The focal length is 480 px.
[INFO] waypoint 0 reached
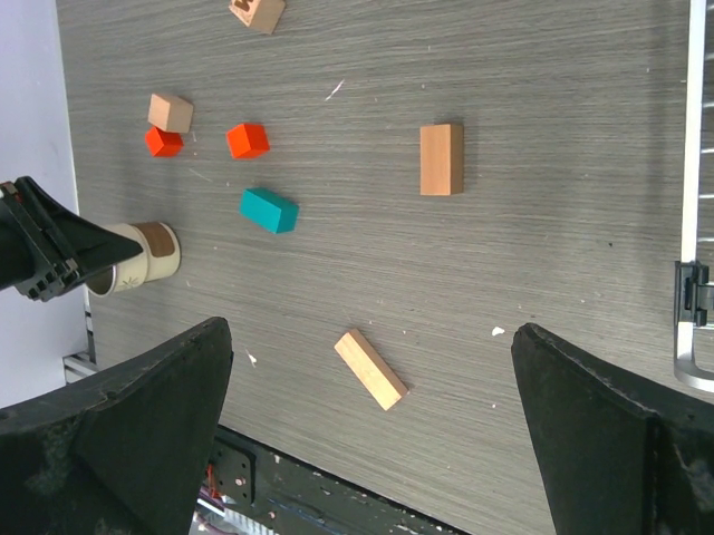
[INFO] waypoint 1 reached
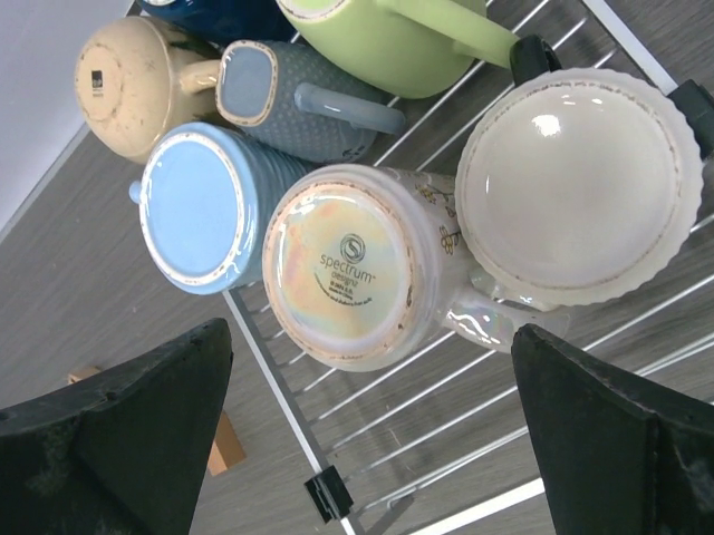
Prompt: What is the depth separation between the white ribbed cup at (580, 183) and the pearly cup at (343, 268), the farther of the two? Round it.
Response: around 0.04m

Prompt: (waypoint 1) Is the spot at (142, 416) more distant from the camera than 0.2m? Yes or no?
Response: no

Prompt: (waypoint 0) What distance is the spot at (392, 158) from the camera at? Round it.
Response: around 0.39m

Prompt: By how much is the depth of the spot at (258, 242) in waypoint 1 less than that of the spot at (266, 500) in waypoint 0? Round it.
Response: 0.28m

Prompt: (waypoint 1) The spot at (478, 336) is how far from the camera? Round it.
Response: around 0.19m

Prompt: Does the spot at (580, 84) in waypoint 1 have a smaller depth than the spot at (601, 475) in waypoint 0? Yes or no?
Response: no

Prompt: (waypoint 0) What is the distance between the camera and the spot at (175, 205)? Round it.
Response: around 0.56m

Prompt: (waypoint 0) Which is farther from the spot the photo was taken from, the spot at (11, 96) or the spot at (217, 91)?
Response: the spot at (11, 96)

